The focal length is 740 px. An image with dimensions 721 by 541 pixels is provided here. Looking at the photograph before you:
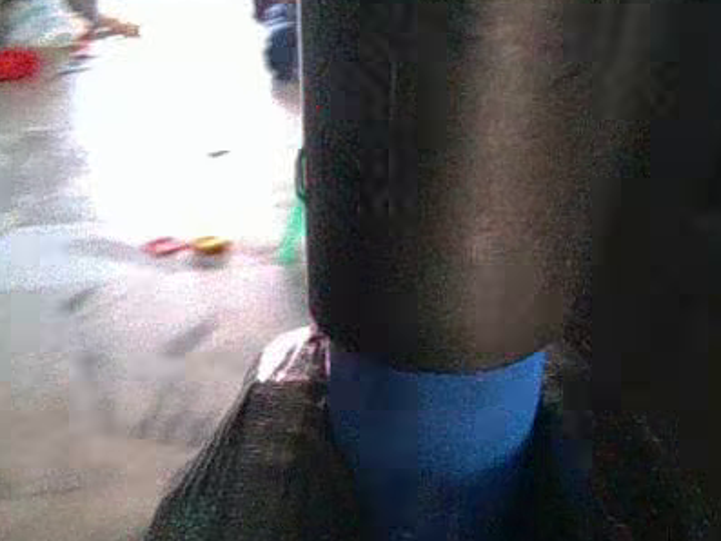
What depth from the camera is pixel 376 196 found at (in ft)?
0.197

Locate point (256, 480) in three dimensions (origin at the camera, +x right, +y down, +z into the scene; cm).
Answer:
(-0.9, 1.8, 6.3)

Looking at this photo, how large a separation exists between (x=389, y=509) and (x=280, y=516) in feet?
0.047

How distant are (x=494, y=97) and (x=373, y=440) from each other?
3.2cm

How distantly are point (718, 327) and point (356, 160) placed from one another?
2.642 ft

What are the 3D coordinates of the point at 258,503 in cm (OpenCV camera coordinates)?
(-0.8, 2.0, 6.1)

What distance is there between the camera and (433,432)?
66 millimetres

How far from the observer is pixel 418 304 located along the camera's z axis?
6.1cm

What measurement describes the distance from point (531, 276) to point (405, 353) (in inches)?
0.49

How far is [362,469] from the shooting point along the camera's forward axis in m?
0.070

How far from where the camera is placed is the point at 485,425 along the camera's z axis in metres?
0.066

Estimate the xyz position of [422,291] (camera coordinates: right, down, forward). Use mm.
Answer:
(5, 2, 61)

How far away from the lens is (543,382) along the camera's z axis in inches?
2.89

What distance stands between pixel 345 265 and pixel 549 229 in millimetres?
17

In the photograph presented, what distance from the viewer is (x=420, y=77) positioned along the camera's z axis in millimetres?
57

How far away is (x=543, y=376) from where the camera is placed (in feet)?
0.243

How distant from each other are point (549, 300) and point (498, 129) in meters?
0.016

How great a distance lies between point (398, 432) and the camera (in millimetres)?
66
